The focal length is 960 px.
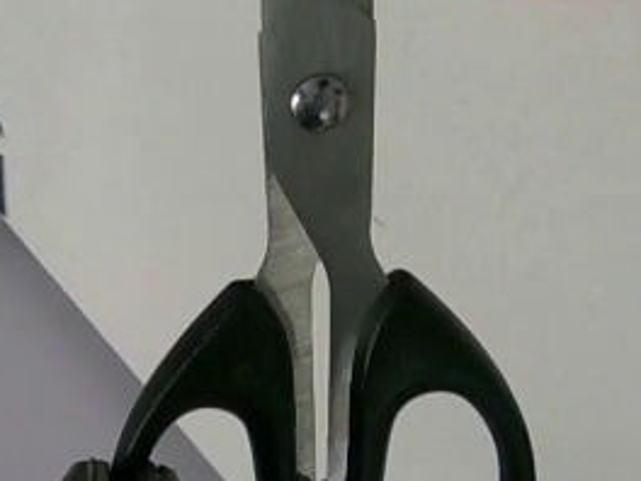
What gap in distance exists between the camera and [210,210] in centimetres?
53.5

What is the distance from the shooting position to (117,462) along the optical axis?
5.31 inches

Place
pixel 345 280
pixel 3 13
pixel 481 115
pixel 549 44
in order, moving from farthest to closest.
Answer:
pixel 3 13
pixel 481 115
pixel 549 44
pixel 345 280

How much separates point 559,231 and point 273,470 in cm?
24.5

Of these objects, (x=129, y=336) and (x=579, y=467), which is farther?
(x=129, y=336)

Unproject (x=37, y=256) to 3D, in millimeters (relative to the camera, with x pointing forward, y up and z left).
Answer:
(757, -11, 229)

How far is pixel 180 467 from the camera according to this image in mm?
708

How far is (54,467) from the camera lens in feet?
2.269

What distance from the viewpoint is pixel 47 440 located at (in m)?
0.703

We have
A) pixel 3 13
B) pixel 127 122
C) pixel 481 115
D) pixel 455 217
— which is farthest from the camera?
pixel 3 13

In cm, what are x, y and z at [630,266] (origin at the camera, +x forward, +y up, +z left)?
(34.7, -1.0, -10.4)

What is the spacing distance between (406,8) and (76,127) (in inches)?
11.84

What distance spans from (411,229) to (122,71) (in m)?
0.210

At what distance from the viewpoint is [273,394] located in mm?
136

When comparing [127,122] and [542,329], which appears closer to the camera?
[542,329]

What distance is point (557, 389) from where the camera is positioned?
39.7 cm

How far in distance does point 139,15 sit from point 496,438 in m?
0.405

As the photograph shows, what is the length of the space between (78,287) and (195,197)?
225mm

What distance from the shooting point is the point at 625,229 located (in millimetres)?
343

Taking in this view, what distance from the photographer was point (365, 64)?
0.123 metres

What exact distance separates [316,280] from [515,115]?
0.772 ft

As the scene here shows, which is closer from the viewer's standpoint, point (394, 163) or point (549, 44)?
point (549, 44)

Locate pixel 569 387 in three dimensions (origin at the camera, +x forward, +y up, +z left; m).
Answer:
(0.393, -0.059, -0.097)
